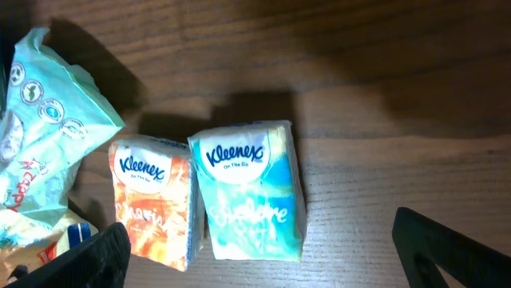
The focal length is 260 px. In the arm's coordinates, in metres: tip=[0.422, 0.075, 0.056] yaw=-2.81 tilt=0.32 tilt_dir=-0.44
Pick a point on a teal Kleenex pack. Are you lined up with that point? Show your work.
Teal Kleenex pack: pixel (251, 192)
Where the gripper would land: (269, 200)
Offset right in the image ~ -0.009 m
Offset up in the image ~ 0.003 m
Image right, in the arm's axes = (cos(yaw), sin(yaw)) = (cos(-2.81), sin(-2.81)) = (-0.946, -0.326)
Image up, in the arm's axes = (-sin(yaw), cos(yaw)) = (0.326, -0.946)
Move = offset right * image right + offset up * image up = -0.009 * (-0.946, -0.326) + 0.003 * (0.326, -0.946) = (0.009, 0.000) m
Goal = tip + move = (0.422, 0.075) + (0.009, 0.000) = (0.431, 0.075) m
Length of the move = sqrt(0.009**2 + 0.000**2) = 0.009 m
Lined up (within 0.02 m)? 0.009 < 0.02, so yes
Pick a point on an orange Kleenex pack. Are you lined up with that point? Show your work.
Orange Kleenex pack: pixel (152, 199)
Where the gripper would land: (269, 200)
Offset right in the image ~ -0.067 m
Offset up in the image ~ -0.008 m
Image right, in the arm's axes = (cos(yaw), sin(yaw)) = (cos(-2.81), sin(-2.81)) = (-0.946, -0.326)
Image up, in the arm's axes = (-sin(yaw), cos(yaw)) = (0.326, -0.946)
Move = offset right * image right + offset up * image up = -0.067 * (-0.946, -0.326) + (-0.008) * (0.326, -0.946) = (0.061, 0.029) m
Goal = tip + move = (0.422, 0.075) + (0.061, 0.029) = (0.483, 0.104) m
Length of the move = sqrt(0.061**2 + 0.029**2) = 0.068 m
Lined up (within 0.02 m)? 0.068 >= 0.02, so no
